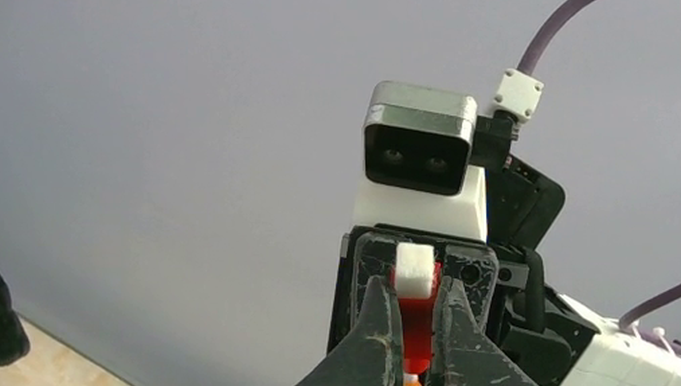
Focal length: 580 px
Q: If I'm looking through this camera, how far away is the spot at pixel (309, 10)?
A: Close to 70.7 cm.
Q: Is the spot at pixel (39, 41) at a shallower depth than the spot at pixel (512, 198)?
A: no
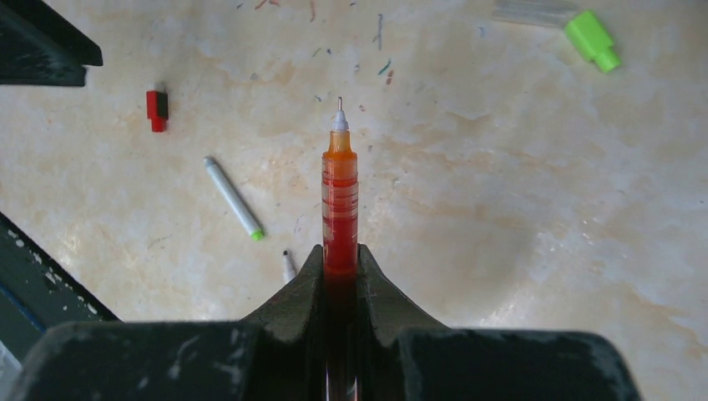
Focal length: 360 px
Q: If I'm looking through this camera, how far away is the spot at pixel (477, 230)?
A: Close to 23.0 cm.
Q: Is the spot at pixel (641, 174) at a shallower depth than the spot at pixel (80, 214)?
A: yes
